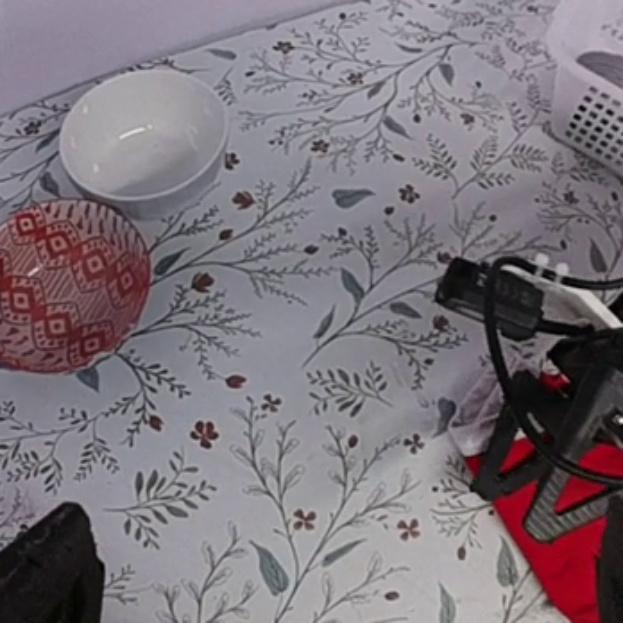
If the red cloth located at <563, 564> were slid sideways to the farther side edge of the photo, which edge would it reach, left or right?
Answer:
left
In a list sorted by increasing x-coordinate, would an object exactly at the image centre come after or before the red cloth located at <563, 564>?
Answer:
before
